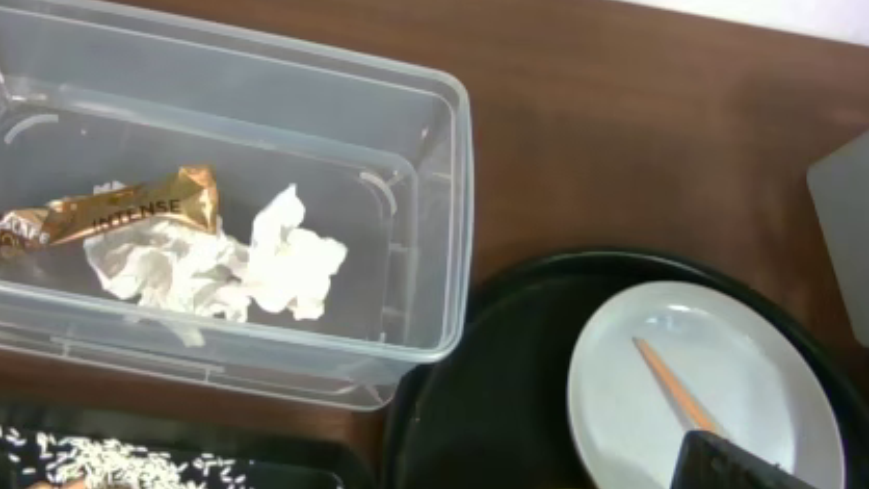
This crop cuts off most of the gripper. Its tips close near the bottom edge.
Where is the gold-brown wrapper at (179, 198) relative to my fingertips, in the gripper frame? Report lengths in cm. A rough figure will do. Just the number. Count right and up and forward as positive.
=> -10, -9, 30
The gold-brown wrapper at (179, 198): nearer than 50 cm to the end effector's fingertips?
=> Yes.
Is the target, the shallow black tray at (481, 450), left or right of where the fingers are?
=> right
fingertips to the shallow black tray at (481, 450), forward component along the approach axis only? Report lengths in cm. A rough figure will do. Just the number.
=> 25
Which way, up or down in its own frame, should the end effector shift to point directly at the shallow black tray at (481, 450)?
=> down
